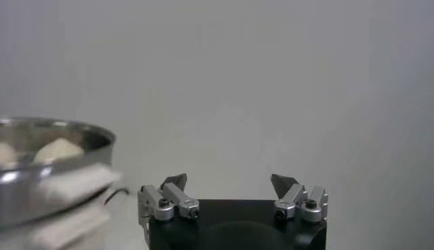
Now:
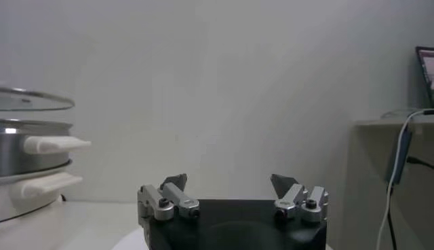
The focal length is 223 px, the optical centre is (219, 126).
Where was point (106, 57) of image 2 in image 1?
[171, 47]
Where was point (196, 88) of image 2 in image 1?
[272, 90]
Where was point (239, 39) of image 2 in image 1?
[345, 20]
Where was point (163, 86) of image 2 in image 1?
[230, 85]
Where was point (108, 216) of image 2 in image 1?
hidden
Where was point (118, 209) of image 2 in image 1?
hidden
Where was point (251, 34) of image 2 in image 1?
[368, 10]
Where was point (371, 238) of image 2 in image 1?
out of view
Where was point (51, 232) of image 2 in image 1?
out of view
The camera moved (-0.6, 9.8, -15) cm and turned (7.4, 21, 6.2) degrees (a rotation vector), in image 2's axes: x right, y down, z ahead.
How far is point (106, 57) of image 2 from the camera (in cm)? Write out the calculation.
Same point in image 1: (171, 47)
Lens distortion: small
With the camera's turn undone = (171, 47) rotated by (-7.4, -21, -6.2) degrees = (69, 79)
Disparity in x = 69 − 106 = -37 px
Pixels from centre = 69 − 219 = -150 px
Depth = (focal length × move right − pixels from centre × move ahead) ÷ disparity = (223 × (-0.6) − (-150) × (-15)) ÷ (-37) = (-133.8 − 2250) ÷ (-37) = -2383.8 ÷ (-37) = 64.4 cm
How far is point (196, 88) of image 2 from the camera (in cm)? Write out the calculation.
Same point in image 1: (272, 90)
Lens distortion: small
With the camera's turn undone = (272, 90) rotated by (-7.4, -21, -6.2) degrees = (186, 119)
Disparity in y = 119 − 88 = 31 px
Pixels from centre = 119 − 126 = -7 px
Depth = (focal length × move down − pixels from centre × move ahead) ÷ disparity = (223 × 9.8 − (-7) × (-15)) ÷ 31 = (2185.4 − 105) ÷ 31 = 2080.4 ÷ 31 = 67.1 cm
